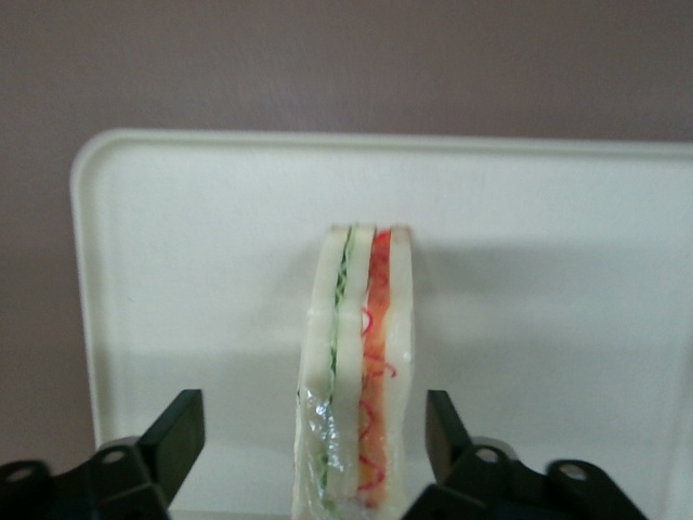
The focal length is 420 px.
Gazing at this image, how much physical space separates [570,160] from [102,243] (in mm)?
277

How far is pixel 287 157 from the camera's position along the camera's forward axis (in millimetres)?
239

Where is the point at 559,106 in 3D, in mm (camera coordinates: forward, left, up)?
(229, -115, 87)

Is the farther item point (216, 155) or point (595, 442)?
point (595, 442)

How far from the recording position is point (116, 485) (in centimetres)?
9.7

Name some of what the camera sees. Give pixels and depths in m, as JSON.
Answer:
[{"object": "sandwich", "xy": [356, 374], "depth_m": 0.177}]

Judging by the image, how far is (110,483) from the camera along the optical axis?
97mm

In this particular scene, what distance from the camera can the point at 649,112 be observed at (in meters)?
0.227

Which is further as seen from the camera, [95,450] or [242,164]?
[95,450]

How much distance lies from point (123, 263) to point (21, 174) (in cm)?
7.9

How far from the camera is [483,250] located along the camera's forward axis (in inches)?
9.64

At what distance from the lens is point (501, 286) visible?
0.248m

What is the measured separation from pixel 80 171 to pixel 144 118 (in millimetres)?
50

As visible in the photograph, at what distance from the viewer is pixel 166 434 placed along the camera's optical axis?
12.0cm

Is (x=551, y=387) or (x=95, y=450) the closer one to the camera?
(x=551, y=387)

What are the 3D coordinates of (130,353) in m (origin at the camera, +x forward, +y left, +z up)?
(0.265, 0.139, -0.056)

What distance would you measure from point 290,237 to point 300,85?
0.281ft

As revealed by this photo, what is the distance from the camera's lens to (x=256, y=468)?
0.277 m
